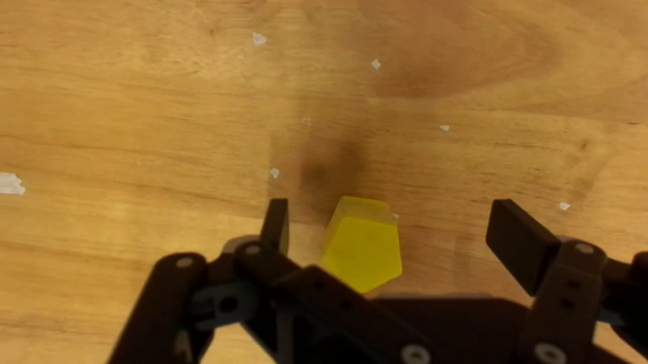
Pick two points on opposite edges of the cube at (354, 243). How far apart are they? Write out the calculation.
Physical size ≈ 3.6 cm
Opposite edges: (326, 240), (400, 250)
Size in pixels = √((400 − 326)² + (250 − 240)²) = 75 px
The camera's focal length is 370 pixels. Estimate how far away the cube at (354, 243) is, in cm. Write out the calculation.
Distance from the camera = focal length × physical size ÷ size in pixels = 370 × 3.6 ÷ 75 = 17.8 cm
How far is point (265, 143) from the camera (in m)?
0.210
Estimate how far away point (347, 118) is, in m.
0.204
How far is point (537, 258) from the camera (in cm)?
12.7
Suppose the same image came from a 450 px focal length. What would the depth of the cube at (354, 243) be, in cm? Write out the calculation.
Distance from the camera = focal length × physical size ÷ size in pixels = 450 × 3.6 ÷ 75 = 21.6 cm
